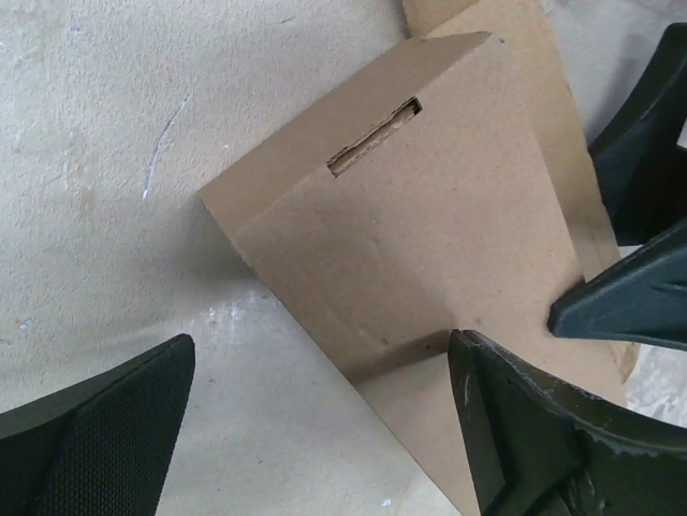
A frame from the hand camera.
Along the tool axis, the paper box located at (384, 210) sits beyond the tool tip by 0.6in.
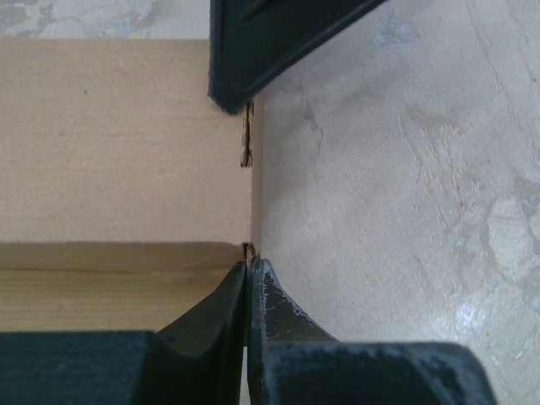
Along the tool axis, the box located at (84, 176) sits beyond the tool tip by 0.8in.
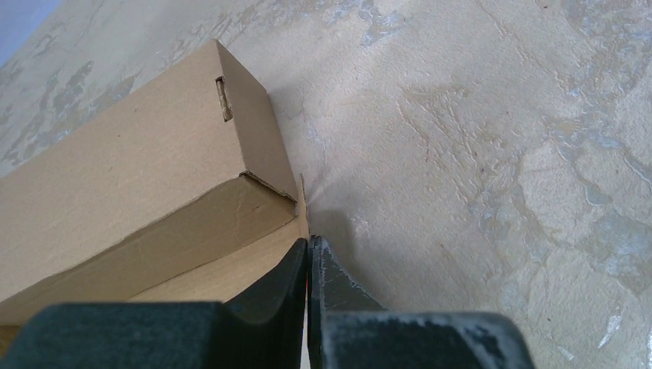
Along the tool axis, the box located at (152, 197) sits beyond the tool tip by 0.7in.
